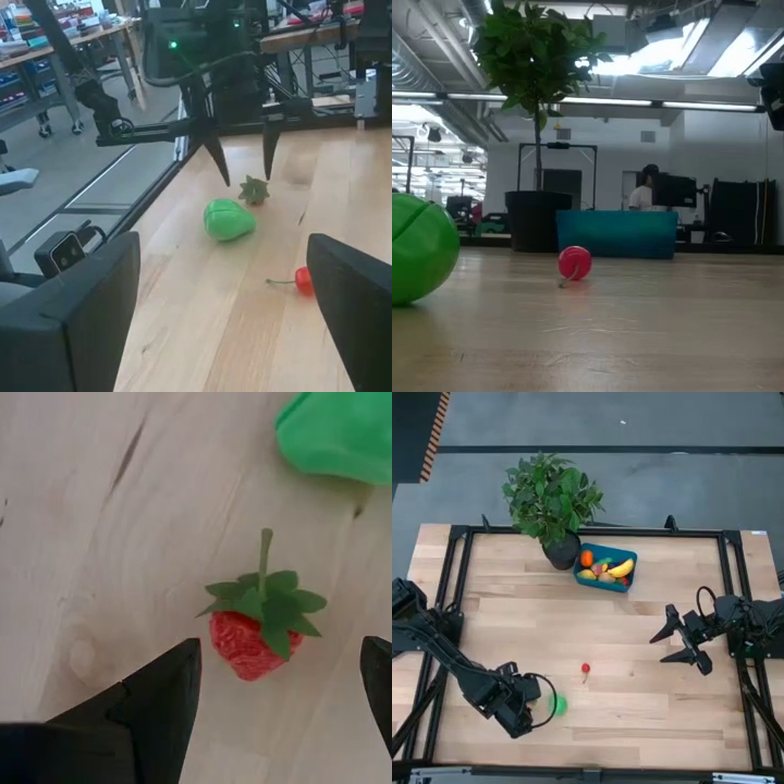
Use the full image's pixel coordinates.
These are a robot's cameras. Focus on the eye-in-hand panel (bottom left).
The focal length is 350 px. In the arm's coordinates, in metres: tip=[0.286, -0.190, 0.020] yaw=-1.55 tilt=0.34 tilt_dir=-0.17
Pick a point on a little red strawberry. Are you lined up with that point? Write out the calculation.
Little red strawberry: pixel (257, 628)
Going straight down, the gripper lands at: (273, 652)
Error right in the image ≈ -0.005 m
Error up in the image ≈ 0.008 m
Image right, in the arm's axes = (cos(yaw), sin(yaw)) = (cos(-1.55), sin(-1.55)) = (0.021, -1.000)
Image up, in the arm's axes = (-sin(yaw), cos(yaw)) = (1.000, 0.021)
Move = error right * image right + error up * image up = -0.005 * (0.021, -1.000) + 0.008 * (1.000, 0.021) = (0.008, 0.005) m
Target = tip + move = (0.286, -0.190) + (0.008, 0.005) = (0.294, -0.185) m
Length of the move = sqrt(0.008^2 + 0.005^2) = 0.009 m
Lined up (within 0.02 m)? 0.009 < 0.02, so yes
